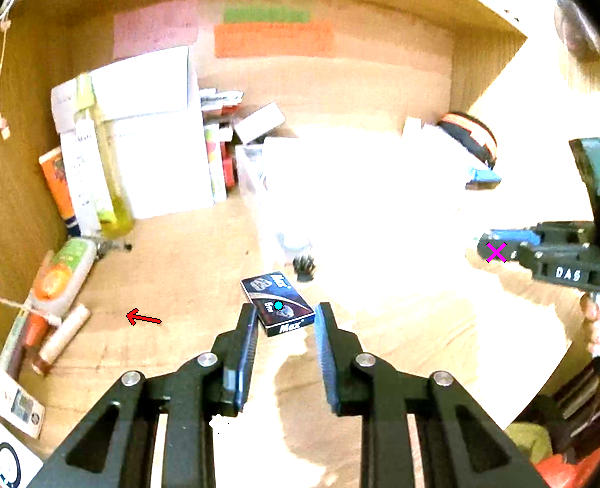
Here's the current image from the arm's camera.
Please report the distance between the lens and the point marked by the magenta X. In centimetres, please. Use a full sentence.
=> The range from the camera to the point marked by the magenta X is 17.8 cm.
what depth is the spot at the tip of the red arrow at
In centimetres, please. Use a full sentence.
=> Relative to the camera, the spot at the tip of the red arrow sits at a depth of 18.2 cm.
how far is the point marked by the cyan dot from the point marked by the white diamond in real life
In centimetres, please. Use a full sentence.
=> The real-world distance between the point marked by the white diamond and the point marked by the cyan dot is approximately 8.5 cm.
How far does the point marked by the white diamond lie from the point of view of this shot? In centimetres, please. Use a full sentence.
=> In this image, the depth of the point marked by the white diamond is roughly 12.2 cm.
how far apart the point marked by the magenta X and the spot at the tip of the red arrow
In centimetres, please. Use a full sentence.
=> Measured point to point, the point marked by the magenta X and the spot at the tip of the red arrow are 32.4 cm apart.
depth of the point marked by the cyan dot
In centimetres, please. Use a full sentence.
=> In camera coordinates, the point marked by the cyan dot has a depth of 13.1 cm.
